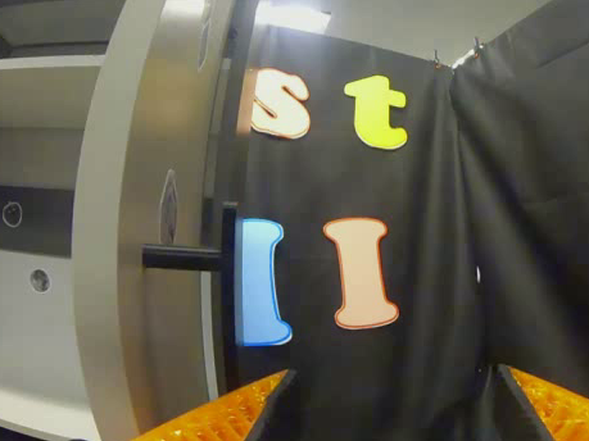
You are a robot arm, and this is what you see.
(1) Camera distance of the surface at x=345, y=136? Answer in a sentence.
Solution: That's 96.6 centimetres.
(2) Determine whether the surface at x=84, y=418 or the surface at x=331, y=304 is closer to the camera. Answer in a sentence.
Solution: I'd say the surface at x=84, y=418.
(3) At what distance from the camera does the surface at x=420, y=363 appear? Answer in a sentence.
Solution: The camera is 88.1 centimetres from the surface at x=420, y=363.
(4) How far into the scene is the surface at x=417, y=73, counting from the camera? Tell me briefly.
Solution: 109.3 centimetres or so.
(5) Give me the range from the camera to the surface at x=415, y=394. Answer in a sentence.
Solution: It's roughly 86.9 centimetres from the lens.
